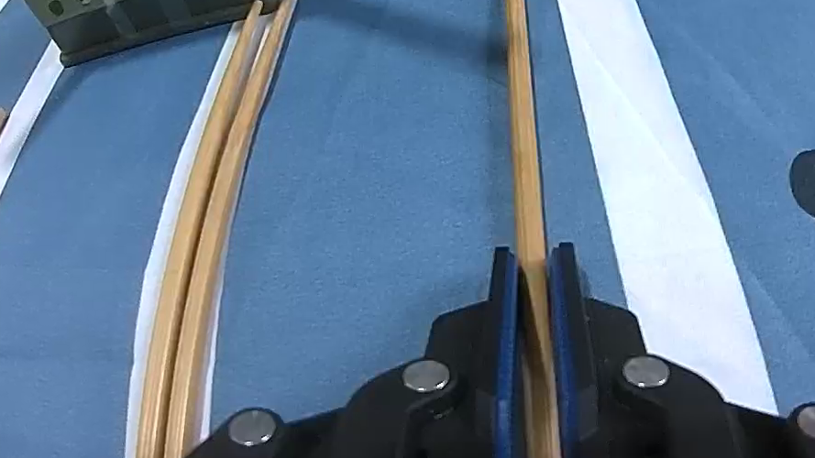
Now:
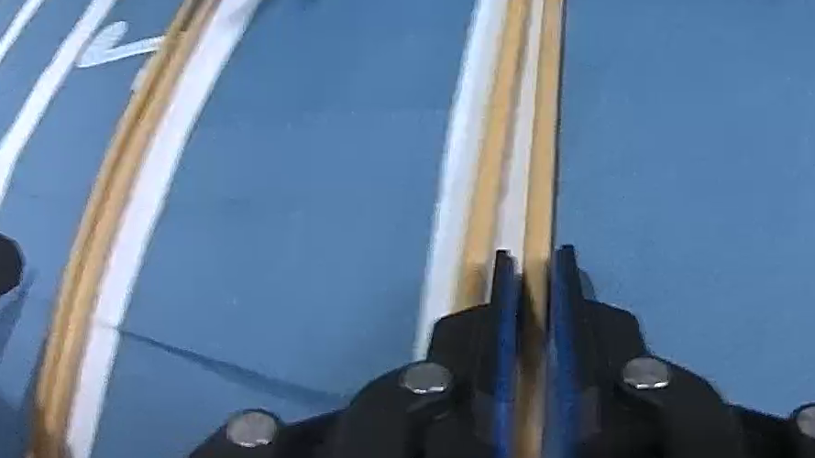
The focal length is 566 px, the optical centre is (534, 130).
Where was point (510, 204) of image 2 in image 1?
[178, 375]
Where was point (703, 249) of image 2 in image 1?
hidden
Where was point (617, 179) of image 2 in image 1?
[275, 350]
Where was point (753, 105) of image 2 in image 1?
[427, 256]
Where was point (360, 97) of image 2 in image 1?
[82, 251]
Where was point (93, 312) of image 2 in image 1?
out of view
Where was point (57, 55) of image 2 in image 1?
out of view
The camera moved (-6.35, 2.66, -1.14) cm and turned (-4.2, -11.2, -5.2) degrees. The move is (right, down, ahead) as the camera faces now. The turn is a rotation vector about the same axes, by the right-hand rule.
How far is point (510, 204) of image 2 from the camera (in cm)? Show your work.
Same point in image 1: (178, 375)
Lens distortion: too large to triangulate
Depth: about 14.4 cm
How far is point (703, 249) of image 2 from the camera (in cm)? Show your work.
Same point in image 1: hidden, so can't triangulate
Depth: about 12.9 cm
